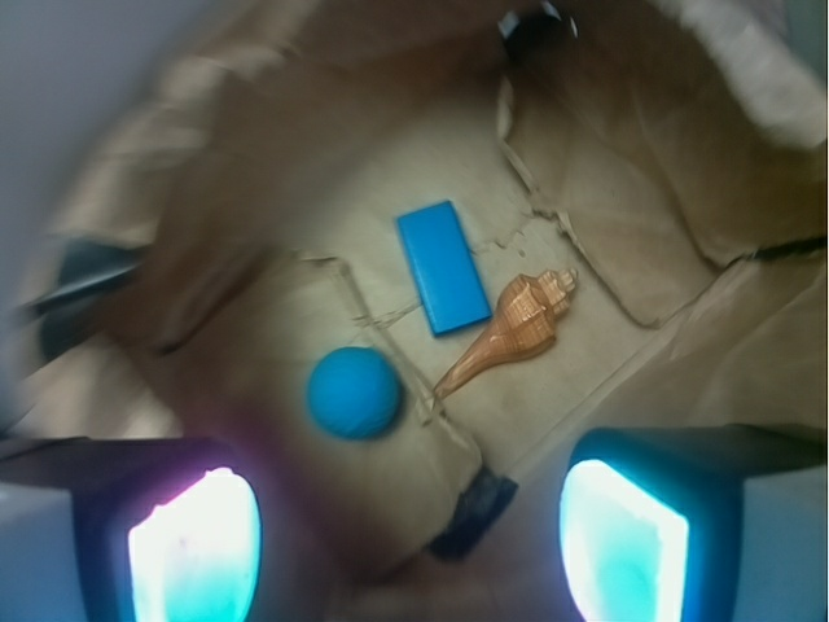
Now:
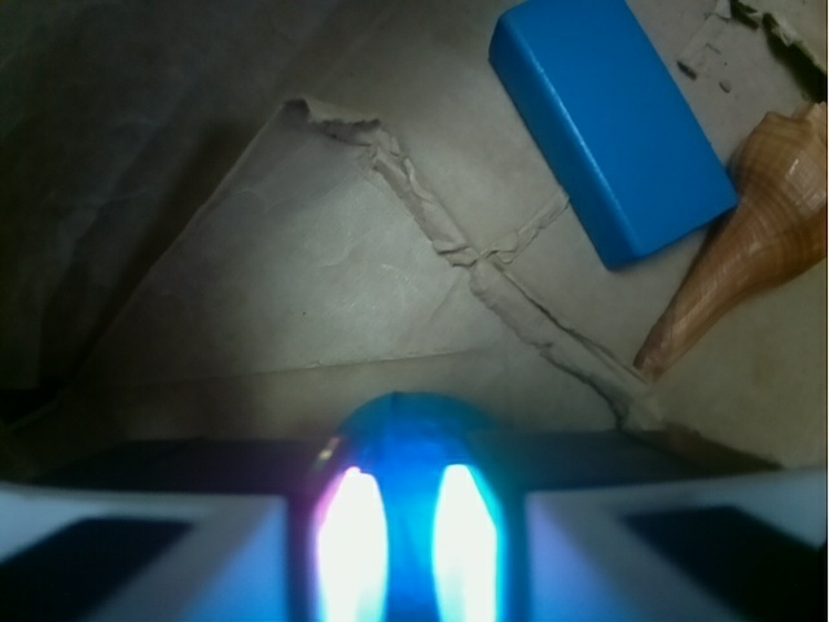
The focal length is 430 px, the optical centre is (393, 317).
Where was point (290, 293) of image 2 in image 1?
[285, 325]
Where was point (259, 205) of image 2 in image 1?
[279, 284]
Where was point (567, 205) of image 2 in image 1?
[420, 304]
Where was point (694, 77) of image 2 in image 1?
[504, 248]
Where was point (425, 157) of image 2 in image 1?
[358, 272]
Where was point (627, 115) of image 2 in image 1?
[441, 270]
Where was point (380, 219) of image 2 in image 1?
[329, 298]
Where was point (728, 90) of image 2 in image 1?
[523, 255]
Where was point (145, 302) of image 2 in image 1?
[222, 318]
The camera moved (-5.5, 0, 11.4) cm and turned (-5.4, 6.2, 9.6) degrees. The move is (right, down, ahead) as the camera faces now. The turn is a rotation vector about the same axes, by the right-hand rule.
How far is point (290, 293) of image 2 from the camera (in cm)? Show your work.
Same point in image 1: (285, 325)
Lens distortion: small
With the camera's turn undone = (285, 325) rotated by (5.4, -6.2, -9.6) degrees = (234, 307)
Parallax in x = 234 − 290 = -56 px
Pixels from centre = 234 − 393 = -159 px
Depth = (focal length × move right − pixels from centre × move ahead) / parallax = (430 × (-5.5) − (-159) × 11.4) / (-56) = (-2365 − (-1812.6)) / (-56) = -552.4 / (-56) = 9.9 cm
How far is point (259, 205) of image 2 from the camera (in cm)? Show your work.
Same point in image 1: (279, 284)
Lens distortion: small
With the camera's turn undone = (279, 284) rotated by (5.4, -6.2, -9.6) degrees = (219, 266)
Parallax in y = 266 − 205 = 61 px
Pixels from centre = 266 − 317 = -51 px
Depth = (focal length × move down − pixels from centre × move ahead) / parallax = (430 × 0 − (-51) × 11.4) / 61 = (0 − (-581.4)) / 61 = 581.4 / 61 = 9.5 cm
